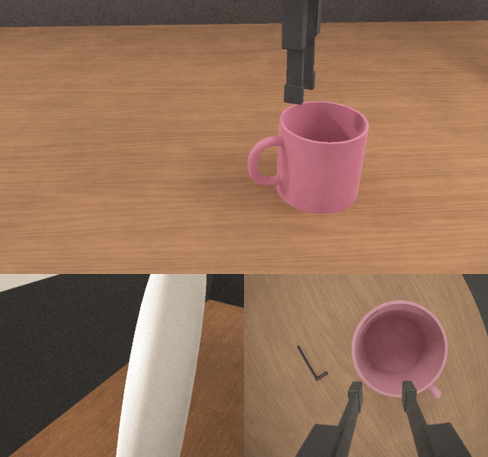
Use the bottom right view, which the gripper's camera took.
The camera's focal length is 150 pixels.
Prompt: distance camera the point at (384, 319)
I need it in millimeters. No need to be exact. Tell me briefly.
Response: Looks like 202 millimeters.

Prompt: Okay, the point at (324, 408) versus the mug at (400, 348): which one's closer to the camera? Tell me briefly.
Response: The mug at (400, 348) is in front.

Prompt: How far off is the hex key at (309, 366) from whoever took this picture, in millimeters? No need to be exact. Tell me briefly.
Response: 226 millimeters from the camera.

